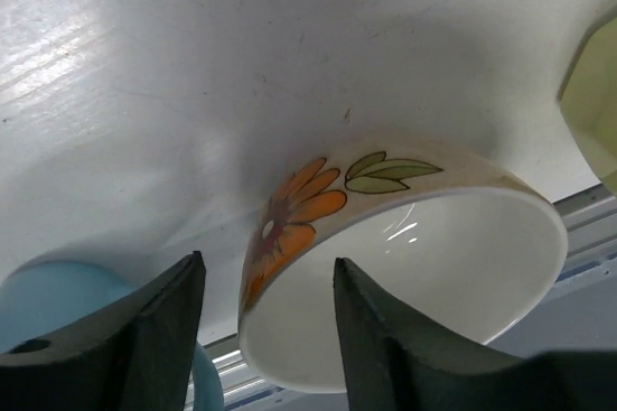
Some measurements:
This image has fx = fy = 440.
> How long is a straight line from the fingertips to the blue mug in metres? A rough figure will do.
0.09 metres
